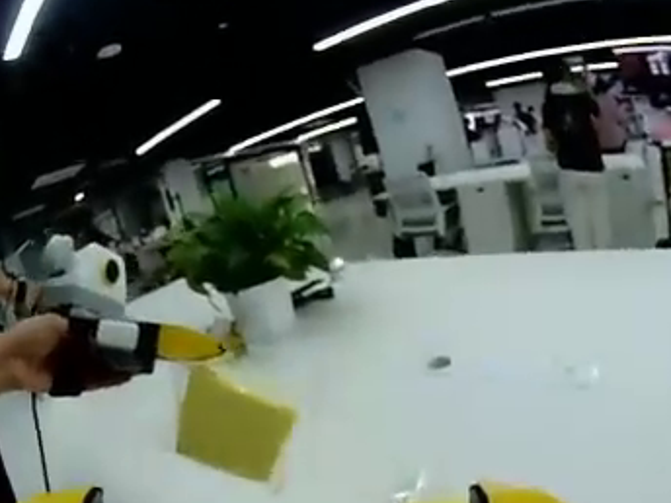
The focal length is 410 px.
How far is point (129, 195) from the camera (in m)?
5.382
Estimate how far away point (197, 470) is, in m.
0.534
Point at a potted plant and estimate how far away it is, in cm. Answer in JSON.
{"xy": [238, 250], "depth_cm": 84.9}
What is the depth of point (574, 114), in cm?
191.6
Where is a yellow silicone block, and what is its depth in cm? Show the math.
Pixel: (231, 429)
Edge pixels: (183, 404), (281, 447)
Apparent span = sqrt((281 - 183)^2 + (447 - 404)^2) = 107 px
True span ≈ 8.3 cm
Depth = focal length * true span / apparent span = 410 * 8.3 / 107 = 31.8 cm
